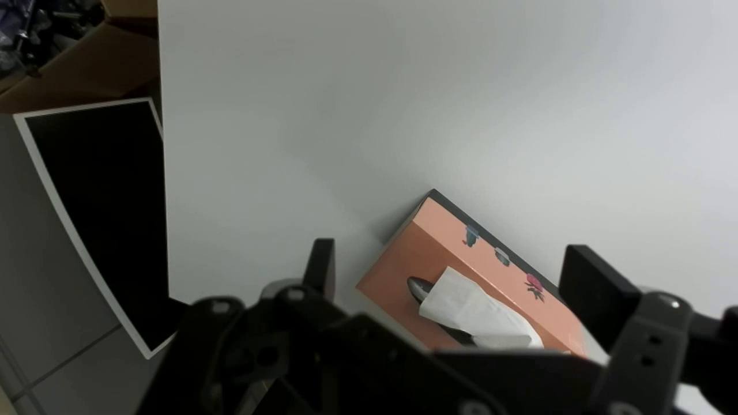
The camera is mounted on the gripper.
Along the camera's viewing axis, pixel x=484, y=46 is 47.7 cm out.
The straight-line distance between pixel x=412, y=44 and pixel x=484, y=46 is 8.2 cm.
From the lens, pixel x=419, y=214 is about 46.9 cm away.
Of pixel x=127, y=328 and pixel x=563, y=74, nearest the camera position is pixel x=563, y=74.
